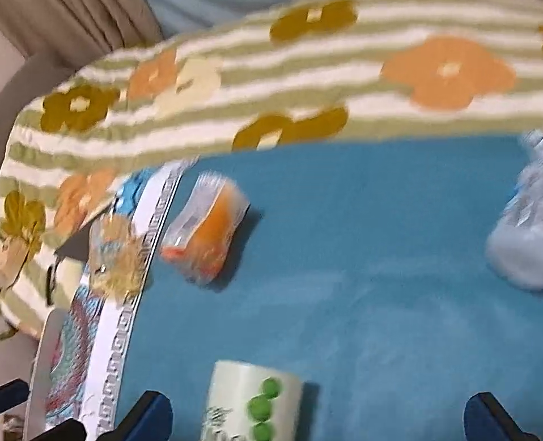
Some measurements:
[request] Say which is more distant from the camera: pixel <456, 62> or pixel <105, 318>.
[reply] pixel <456, 62>
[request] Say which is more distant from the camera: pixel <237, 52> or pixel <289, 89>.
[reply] pixel <237, 52>
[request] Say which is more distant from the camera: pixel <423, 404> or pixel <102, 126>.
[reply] pixel <102, 126>
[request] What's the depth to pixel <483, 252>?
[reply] 22.8 centimeters
